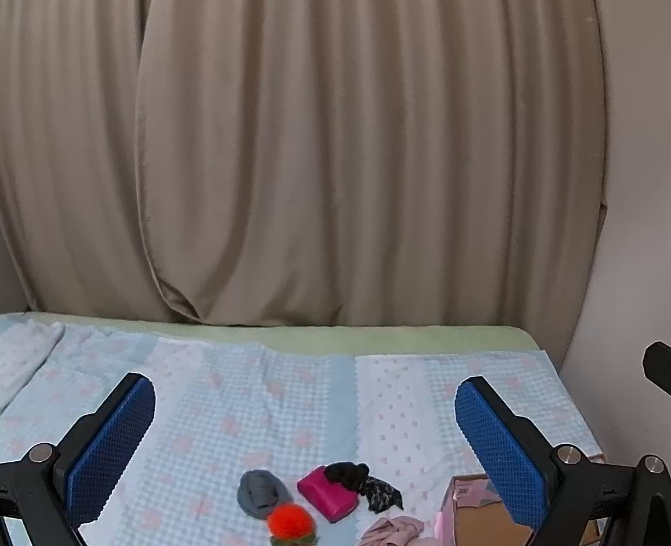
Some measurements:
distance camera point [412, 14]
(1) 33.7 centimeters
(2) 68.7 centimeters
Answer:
2
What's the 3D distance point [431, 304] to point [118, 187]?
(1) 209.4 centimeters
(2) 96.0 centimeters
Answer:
2
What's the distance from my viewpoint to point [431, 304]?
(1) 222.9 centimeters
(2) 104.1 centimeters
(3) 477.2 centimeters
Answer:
2
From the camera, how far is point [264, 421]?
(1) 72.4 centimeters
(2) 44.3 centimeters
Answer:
1
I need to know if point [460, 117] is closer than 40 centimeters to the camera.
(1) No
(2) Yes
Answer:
1
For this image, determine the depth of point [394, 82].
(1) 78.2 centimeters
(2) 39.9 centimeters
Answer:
1
